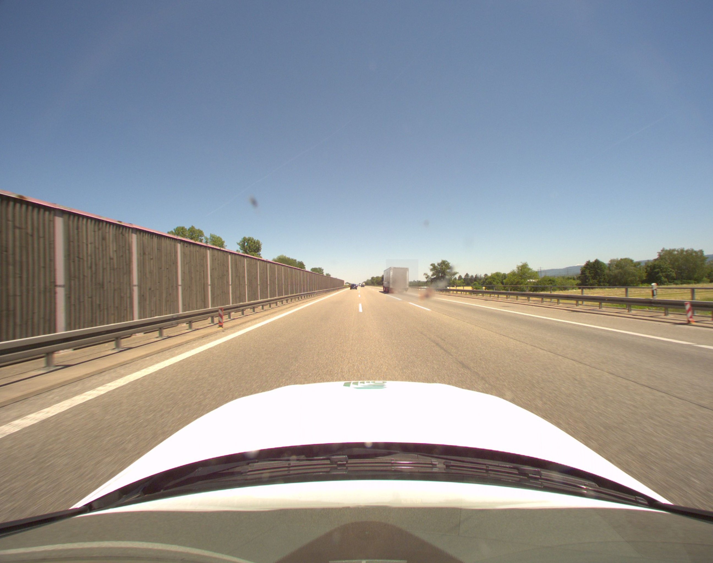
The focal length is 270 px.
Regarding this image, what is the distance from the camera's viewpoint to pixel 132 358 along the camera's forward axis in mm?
5467

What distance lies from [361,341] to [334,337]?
1064 millimetres

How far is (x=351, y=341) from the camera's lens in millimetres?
7008

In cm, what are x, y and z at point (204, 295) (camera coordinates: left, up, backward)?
(686, -67, -1165)

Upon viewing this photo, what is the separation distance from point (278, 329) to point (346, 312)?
5443 mm

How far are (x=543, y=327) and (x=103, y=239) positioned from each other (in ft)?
42.8

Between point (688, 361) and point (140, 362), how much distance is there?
10370 millimetres

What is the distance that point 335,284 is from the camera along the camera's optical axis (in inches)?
3001

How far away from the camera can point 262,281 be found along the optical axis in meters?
18.7

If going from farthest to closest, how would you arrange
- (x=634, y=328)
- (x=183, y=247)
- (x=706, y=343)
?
(x=183, y=247)
(x=634, y=328)
(x=706, y=343)

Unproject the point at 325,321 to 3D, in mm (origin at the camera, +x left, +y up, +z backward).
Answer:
(1430, -1661, -10727)

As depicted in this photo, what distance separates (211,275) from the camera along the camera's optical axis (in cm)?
1227

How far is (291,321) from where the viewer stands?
11.1 meters

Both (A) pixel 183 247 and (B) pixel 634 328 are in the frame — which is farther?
(A) pixel 183 247

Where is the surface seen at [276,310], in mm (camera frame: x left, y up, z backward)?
(4809, -1699, -15116)

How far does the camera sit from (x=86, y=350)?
6.15 metres

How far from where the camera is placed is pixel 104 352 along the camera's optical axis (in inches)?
236

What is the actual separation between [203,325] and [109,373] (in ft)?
17.9

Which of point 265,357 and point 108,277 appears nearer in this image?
point 265,357

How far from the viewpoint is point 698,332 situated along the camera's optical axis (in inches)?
293

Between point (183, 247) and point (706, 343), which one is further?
point (183, 247)

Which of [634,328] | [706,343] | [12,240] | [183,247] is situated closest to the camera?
[12,240]

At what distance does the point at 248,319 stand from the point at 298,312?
3431mm
